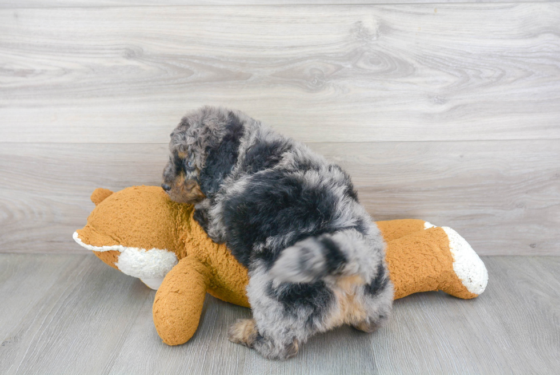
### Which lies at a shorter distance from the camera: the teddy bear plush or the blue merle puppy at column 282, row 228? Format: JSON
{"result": "blue merle puppy"}

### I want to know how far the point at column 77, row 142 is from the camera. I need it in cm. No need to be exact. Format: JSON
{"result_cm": 85}

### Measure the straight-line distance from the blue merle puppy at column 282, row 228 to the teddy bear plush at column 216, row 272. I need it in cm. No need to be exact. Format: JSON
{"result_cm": 16}

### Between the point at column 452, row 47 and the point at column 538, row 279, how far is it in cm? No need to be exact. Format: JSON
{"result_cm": 41}

